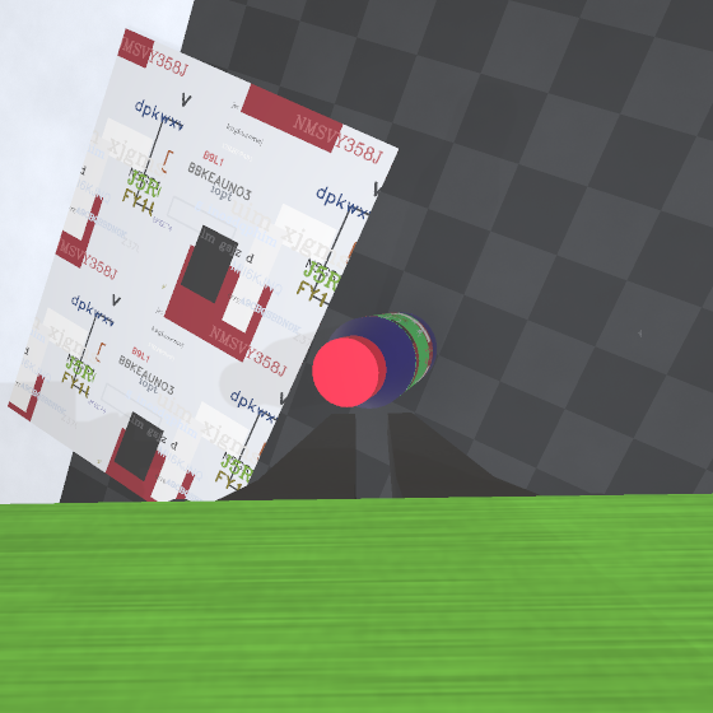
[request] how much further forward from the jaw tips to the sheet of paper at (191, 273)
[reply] 278 mm
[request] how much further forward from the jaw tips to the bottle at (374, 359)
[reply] 123 mm
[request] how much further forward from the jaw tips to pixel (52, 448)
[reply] 278 mm
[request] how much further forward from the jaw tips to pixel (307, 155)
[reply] 274 mm
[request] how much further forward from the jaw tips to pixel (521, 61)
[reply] 250 mm
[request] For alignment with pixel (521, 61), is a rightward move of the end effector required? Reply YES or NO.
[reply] YES
